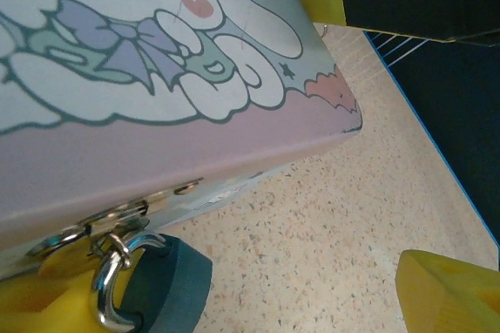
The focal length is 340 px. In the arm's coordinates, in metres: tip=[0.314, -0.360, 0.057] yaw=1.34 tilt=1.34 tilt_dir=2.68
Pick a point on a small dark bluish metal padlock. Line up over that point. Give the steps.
Small dark bluish metal padlock: pixel (168, 286)
Going straight down, the gripper lands at: (179, 306)
Gap right in the image ≈ -0.024 m
Gap up in the image ≈ -0.009 m (as if seen from straight overhead; perspective puts the point's pixel above the landing spot)
Image right, in the arm's axes = (cos(yaw), sin(yaw)) = (cos(1.34), sin(1.34)) = (0.229, 0.973)
Image up, in the arm's axes = (-sin(yaw), cos(yaw)) = (-0.973, 0.229)
Move = gap right × image right + gap up × image up = -0.024 × (0.229, 0.973) + (-0.009) × (-0.973, 0.229) = (0.003, -0.025) m
Goal = tip + move = (0.314, -0.360) + (0.003, -0.025) = (0.317, -0.385) m
Distance to move = √(0.003² + (-0.025)²) = 0.025 m
Lined up to begin with (within 0.02 m)? 0.025 ≥ 0.02, so no
